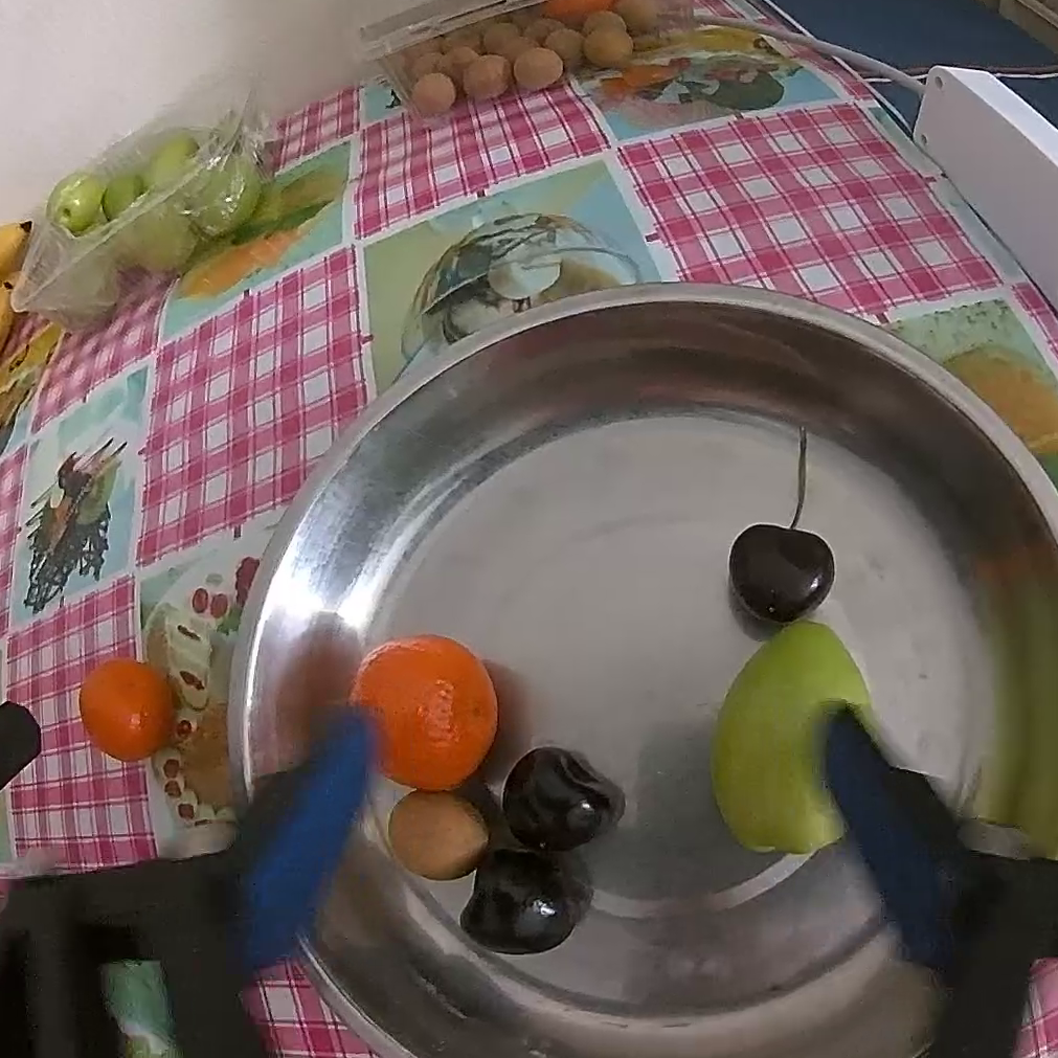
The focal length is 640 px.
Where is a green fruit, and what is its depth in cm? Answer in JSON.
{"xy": [778, 749], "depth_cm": 12.9}
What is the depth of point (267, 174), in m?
0.296
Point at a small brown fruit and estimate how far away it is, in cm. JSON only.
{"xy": [435, 832], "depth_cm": 14.9}
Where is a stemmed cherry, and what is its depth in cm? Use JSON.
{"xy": [778, 573], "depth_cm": 15.6}
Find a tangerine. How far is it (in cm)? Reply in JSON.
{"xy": [427, 710], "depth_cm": 14.5}
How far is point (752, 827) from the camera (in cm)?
12.9
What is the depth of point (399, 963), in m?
0.142
